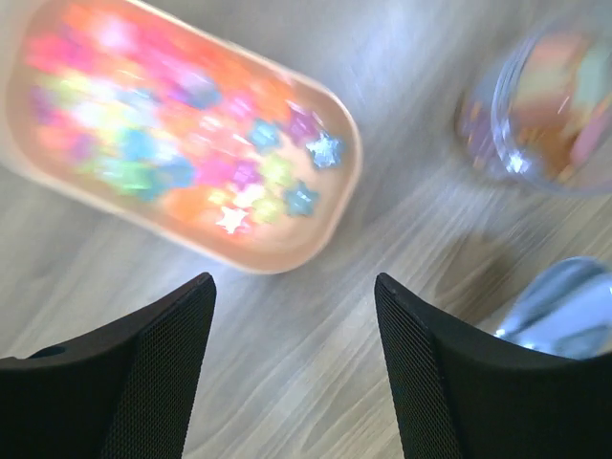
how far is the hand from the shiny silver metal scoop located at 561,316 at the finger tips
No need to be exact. About 0.14 m
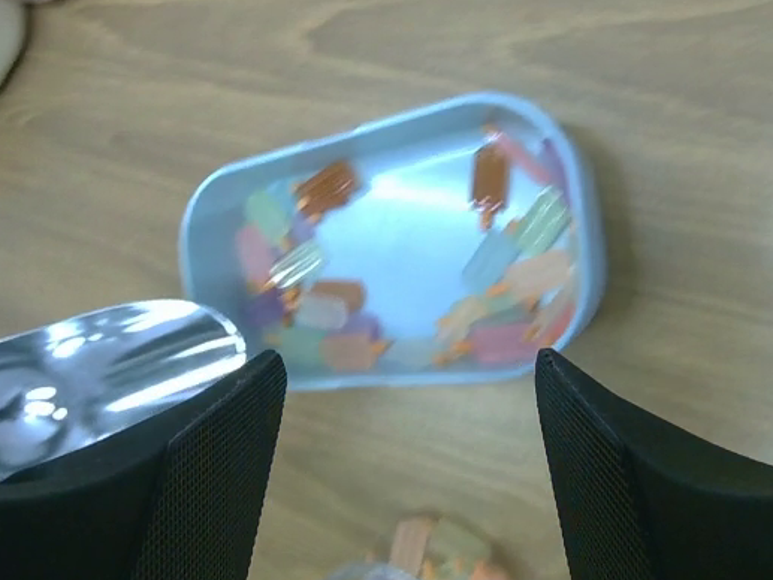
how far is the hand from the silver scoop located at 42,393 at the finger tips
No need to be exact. About 0.16 m
